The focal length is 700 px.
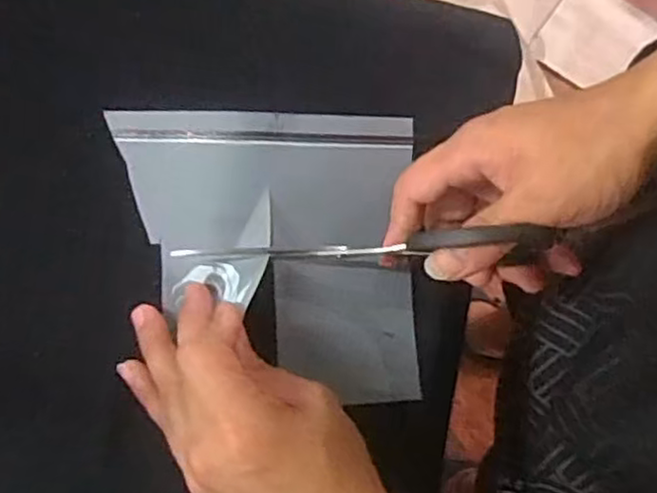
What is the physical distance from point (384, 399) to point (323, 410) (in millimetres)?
65

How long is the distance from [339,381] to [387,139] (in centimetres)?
13.1

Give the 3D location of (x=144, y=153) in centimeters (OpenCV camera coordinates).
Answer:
(-9.8, -5.0, 37.4)

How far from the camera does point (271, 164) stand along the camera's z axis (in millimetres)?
361

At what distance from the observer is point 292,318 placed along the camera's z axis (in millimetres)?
371

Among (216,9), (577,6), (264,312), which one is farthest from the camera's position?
(577,6)

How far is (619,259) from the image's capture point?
1.108 feet

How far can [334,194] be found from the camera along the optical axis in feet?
1.21

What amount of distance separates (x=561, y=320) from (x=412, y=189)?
122 mm

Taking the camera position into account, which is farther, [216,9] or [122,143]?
[216,9]

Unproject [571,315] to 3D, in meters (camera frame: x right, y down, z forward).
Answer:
(0.133, 0.038, 0.386)

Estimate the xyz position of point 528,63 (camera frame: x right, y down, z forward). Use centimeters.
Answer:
(39.3, -36.0, 139.1)

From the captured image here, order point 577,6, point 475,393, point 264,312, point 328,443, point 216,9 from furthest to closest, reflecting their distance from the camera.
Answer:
point 577,6
point 475,393
point 216,9
point 264,312
point 328,443

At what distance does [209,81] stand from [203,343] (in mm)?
191

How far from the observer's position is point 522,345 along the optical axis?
1.669 feet

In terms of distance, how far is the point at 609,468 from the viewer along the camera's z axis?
342 millimetres

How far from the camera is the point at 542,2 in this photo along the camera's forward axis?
1.45m

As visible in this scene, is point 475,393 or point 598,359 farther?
point 475,393

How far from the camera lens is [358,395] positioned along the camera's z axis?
0.37 m

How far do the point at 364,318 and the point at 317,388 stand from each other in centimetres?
6.4

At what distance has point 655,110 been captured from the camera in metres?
0.30

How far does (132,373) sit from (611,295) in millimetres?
245

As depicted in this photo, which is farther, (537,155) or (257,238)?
(257,238)
